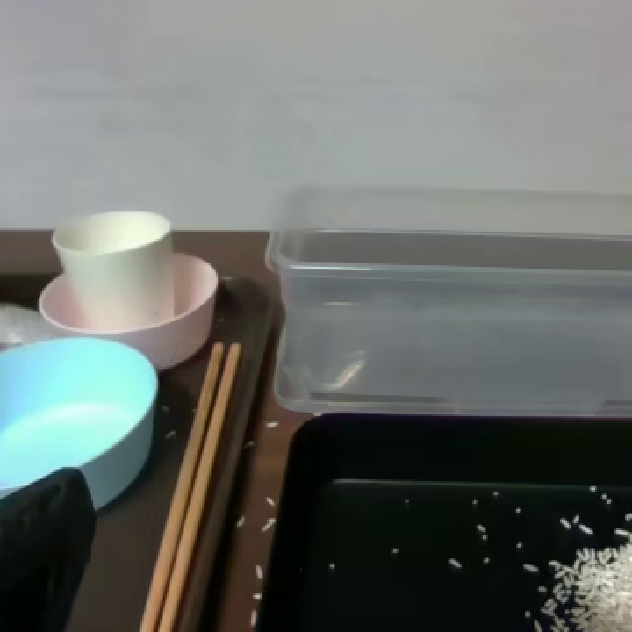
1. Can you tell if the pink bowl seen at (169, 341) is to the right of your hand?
no
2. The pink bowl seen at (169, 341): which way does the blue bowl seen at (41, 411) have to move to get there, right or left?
right
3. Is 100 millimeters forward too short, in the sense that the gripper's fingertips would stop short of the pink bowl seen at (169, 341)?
yes
